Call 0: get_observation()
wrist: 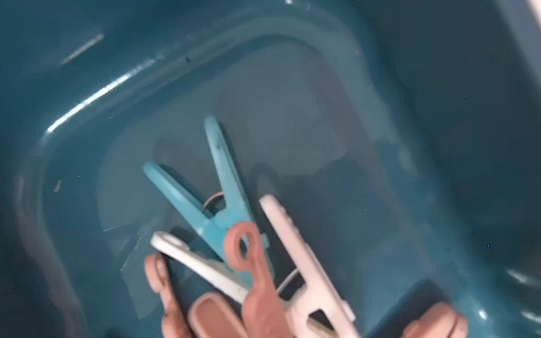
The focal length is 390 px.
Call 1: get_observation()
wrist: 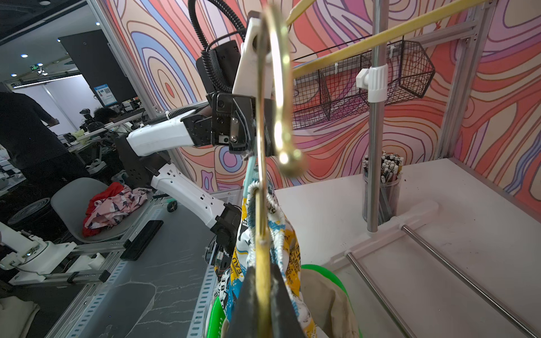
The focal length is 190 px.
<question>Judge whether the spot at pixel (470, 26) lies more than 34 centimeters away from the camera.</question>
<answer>Yes.</answer>
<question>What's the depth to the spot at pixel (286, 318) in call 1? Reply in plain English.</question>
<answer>About 6.3 centimeters from the camera.</answer>
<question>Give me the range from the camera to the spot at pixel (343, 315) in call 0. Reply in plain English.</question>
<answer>I'd estimate 12.2 centimeters.</answer>
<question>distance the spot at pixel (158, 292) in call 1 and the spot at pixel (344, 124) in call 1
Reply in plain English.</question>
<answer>Straight line: 79.1 centimeters.</answer>
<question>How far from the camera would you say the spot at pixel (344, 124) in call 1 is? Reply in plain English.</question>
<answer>Depth: 69.9 centimeters.</answer>
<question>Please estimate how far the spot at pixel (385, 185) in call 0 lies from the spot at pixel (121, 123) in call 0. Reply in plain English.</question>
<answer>roughly 9.7 centimeters</answer>
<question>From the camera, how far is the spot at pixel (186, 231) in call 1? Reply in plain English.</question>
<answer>It's roughly 72.5 centimeters from the lens.</answer>
